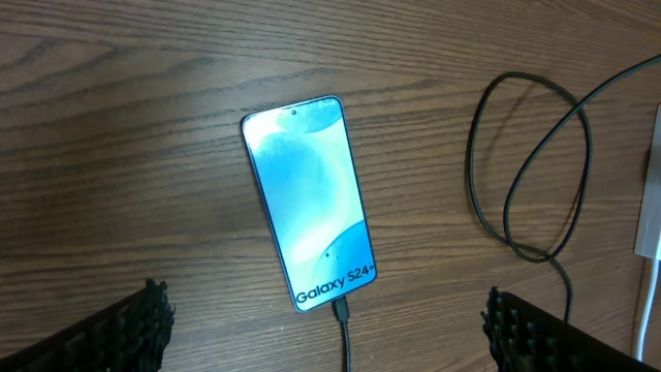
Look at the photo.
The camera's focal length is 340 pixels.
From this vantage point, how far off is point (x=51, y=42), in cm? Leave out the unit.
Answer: 18.7
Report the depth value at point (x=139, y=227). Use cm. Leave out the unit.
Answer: 21.9
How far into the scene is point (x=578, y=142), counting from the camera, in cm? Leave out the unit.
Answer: 37.6
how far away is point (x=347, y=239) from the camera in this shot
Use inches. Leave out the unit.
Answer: 10.6
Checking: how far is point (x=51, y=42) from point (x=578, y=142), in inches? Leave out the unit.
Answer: 18.8
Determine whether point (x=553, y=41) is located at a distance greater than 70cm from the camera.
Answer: No.
